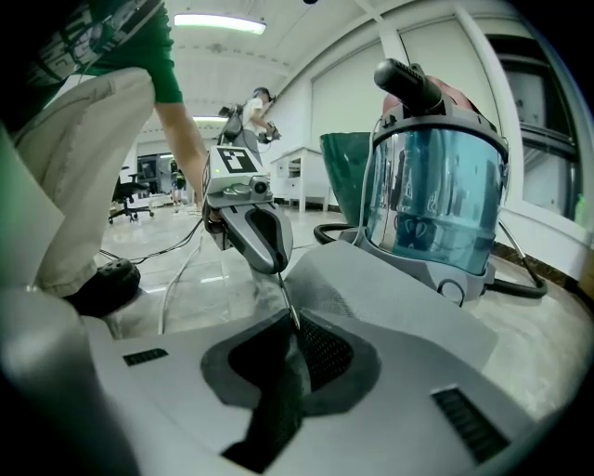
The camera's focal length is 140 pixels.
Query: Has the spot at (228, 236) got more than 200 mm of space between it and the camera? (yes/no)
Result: No.
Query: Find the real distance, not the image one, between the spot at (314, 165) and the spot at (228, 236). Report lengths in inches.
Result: Roughly 64.3 in.
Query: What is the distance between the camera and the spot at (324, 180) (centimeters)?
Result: Roughly 167.8 cm.
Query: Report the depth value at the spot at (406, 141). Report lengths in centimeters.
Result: Roughly 16.5 cm.
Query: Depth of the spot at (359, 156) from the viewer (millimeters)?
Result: Roughly 681 mm.
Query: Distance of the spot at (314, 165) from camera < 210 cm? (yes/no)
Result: Yes.
